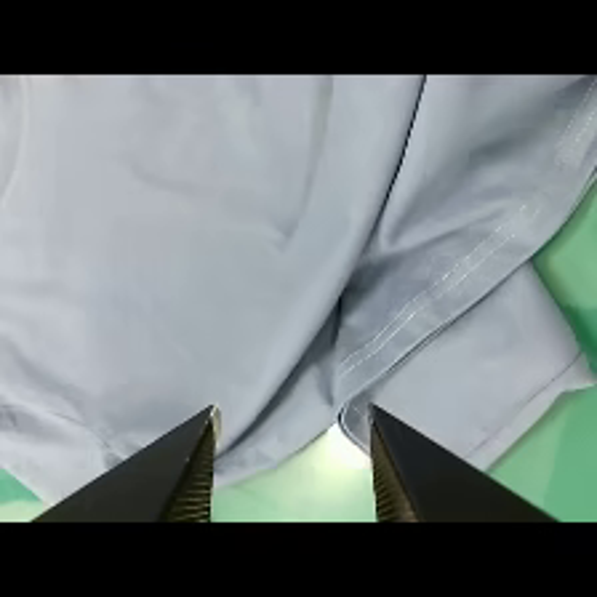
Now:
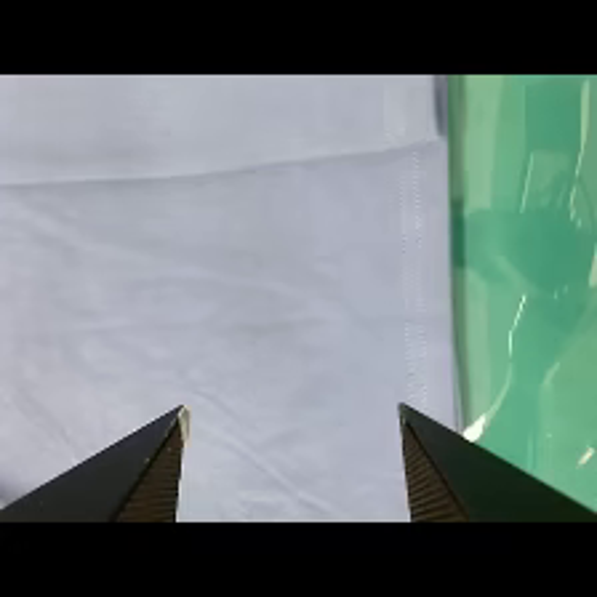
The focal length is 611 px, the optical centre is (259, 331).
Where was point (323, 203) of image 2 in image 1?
out of view
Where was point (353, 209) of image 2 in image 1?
out of view
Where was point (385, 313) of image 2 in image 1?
out of view
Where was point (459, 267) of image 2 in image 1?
out of view
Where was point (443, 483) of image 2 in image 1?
on the gripper
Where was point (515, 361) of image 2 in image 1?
out of view
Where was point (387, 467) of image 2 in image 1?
out of view
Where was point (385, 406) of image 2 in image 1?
out of view
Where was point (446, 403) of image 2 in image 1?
out of view
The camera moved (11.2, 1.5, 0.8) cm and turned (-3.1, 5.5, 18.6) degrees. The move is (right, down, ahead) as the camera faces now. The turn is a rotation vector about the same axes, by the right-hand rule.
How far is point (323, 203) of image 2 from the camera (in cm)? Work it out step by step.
Match in image 1: out of view, so can't triangulate
Depth by eye ≈ 29.6 cm
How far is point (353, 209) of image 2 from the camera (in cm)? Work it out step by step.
Match in image 1: out of view, so can't triangulate
Depth by eye ≈ 29.2 cm
